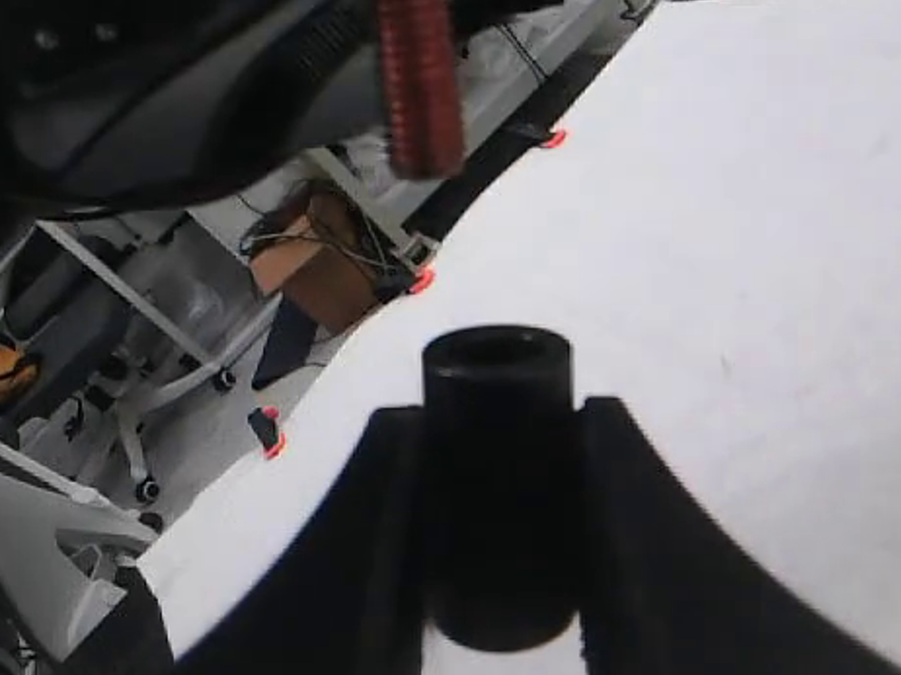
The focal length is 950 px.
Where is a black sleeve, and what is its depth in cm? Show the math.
Location: (496, 496)
Opposite edges: (498, 326), (509, 651)
Size in pixels = √((509 - 498)² + (651 - 326)²) = 325 px
Real size ≈ 3.7 cm
Depth = focal length · real size / size in pixels = 950 · 3.7 / 325 = 10.8 cm
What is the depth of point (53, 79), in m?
0.137
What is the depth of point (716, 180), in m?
0.558
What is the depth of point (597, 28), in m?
2.502
